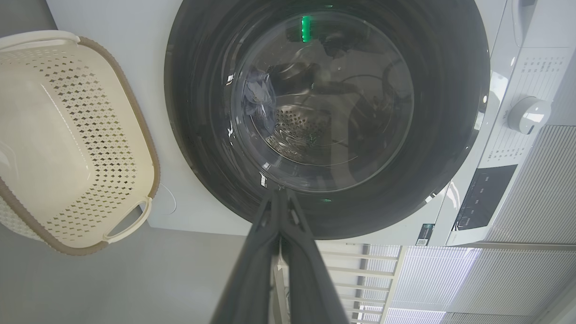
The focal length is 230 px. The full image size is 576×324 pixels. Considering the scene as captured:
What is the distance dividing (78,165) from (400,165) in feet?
1.931

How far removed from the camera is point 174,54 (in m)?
0.321

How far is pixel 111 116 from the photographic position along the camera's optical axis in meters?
0.407

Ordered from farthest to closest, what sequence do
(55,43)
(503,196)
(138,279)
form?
(138,279)
(503,196)
(55,43)

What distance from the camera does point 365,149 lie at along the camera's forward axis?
39.2cm

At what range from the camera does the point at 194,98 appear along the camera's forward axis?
35.2 cm

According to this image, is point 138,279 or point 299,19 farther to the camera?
point 138,279

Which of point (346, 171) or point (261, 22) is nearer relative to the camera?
point (261, 22)

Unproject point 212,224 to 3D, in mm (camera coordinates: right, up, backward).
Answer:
(-175, -145, -537)

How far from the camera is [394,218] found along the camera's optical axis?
15.74 inches

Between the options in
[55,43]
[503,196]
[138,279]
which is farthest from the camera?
[138,279]

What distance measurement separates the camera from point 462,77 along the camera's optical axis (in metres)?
0.273

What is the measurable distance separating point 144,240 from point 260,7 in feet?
1.976

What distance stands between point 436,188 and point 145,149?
0.515 meters

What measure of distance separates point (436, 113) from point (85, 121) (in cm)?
58.7

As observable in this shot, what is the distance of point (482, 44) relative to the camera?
0.253m

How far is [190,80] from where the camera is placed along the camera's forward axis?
1.112 ft

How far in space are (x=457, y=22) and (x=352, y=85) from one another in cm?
14.8

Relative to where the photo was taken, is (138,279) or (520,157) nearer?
(520,157)

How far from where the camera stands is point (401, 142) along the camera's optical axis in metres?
0.364

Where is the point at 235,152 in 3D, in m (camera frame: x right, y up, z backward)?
(-0.092, 0.016, -0.407)

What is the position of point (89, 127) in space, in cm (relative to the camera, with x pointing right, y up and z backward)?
(-37.2, 6.5, -41.7)

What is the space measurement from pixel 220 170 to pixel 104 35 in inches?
11.39
